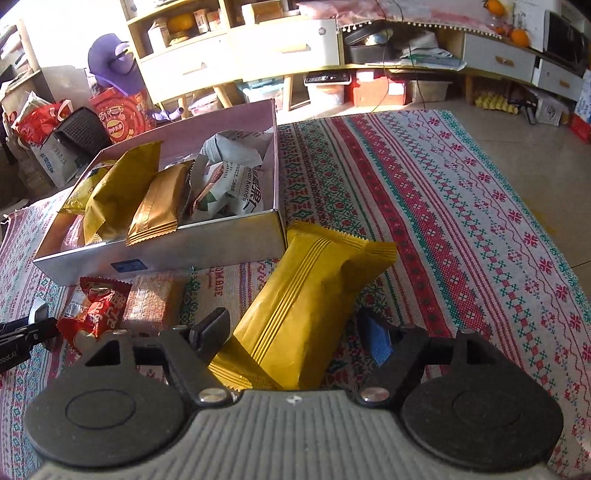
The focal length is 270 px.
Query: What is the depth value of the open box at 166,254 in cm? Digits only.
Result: 18.0
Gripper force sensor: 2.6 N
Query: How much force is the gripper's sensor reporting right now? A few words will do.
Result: 2.6 N of force
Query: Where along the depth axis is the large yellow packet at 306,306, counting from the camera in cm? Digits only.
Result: 11.8
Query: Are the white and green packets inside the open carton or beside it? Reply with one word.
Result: Inside
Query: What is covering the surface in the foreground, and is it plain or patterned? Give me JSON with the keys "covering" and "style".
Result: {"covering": "cloth", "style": "patterned"}
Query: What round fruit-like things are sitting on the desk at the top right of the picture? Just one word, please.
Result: Oranges
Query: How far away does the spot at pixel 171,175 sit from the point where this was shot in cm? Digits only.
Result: 20.2
